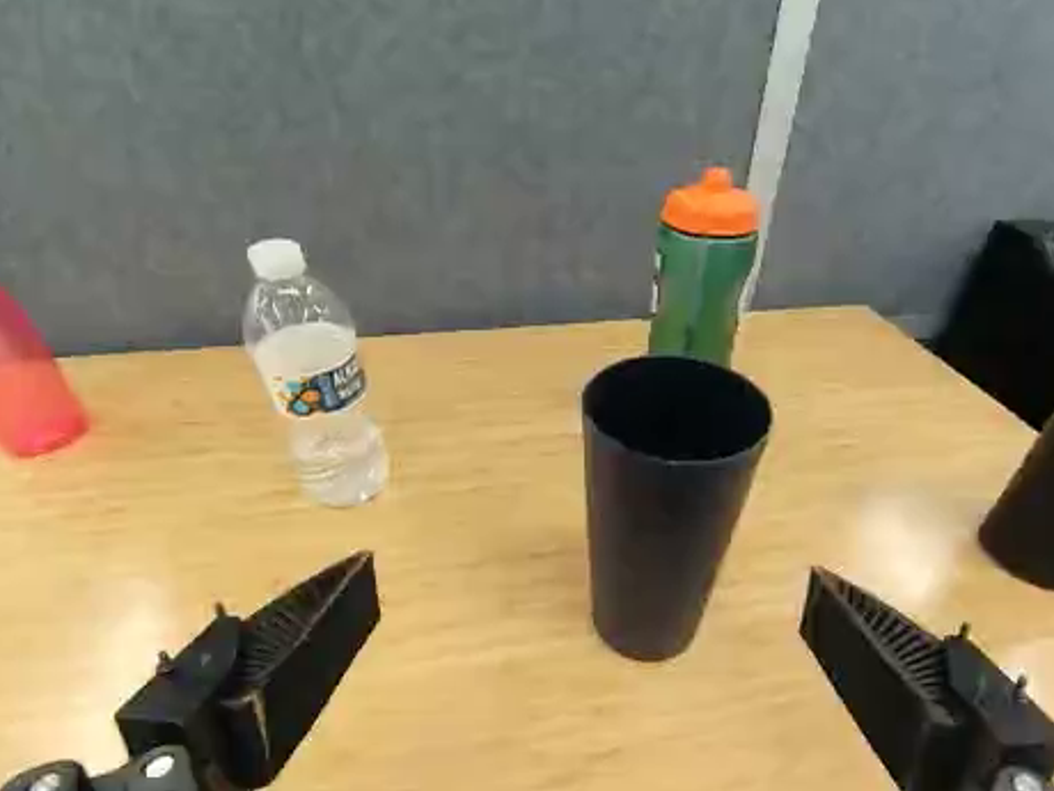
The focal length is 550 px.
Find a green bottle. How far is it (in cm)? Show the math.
Position in the image: (709, 221)
Edges: (655, 254), (750, 270)
Apparent size = sqrt((750 - 655)^2 + (270 - 254)^2) = 96 px
Real size: about 7.0 cm
Depth = focal length * real size / apparent size = 550 * 7.0 / 96 = 40.1 cm
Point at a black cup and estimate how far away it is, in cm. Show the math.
Position in the image: (677, 427)
Edges: (677, 356), (677, 652)
Apparent size = 652 - 356 = 296 px
Real size: about 16.9 cm
Depth = focal length * real size / apparent size = 550 * 16.9 / 296 = 31.4 cm
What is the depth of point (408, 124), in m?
0.53
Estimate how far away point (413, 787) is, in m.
0.27
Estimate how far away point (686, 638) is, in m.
0.32
